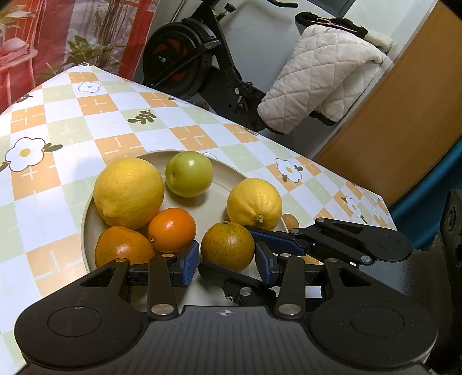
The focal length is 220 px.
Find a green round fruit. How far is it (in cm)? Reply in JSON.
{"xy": [189, 174], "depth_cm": 19.3}
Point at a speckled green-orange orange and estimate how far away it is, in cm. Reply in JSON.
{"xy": [228, 247], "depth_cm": 14.2}
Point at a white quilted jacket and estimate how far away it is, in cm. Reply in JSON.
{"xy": [318, 78], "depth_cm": 58.5}
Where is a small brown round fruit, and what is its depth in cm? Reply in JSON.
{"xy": [290, 221], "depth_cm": 24.2}
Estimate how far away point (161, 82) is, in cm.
105.1
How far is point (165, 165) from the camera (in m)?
0.215
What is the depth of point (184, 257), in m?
0.116
